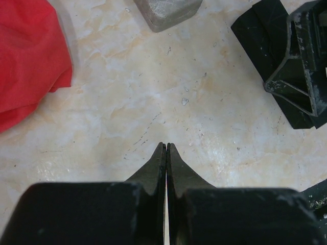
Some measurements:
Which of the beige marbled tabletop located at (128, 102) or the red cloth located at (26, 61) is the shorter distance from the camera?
the red cloth
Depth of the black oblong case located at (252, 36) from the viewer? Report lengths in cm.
23.3cm
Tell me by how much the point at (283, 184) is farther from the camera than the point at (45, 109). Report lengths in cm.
4.2cm
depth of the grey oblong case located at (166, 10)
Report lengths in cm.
21.1cm
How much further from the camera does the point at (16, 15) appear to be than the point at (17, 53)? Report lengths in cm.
2.9cm
